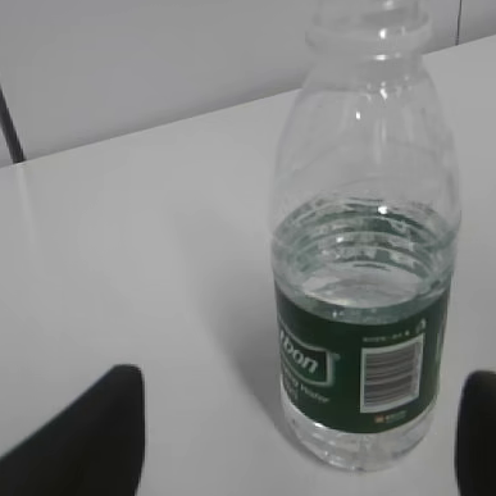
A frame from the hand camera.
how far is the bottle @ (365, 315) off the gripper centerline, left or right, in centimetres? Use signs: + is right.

1.8

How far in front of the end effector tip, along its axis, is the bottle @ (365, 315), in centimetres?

6.5

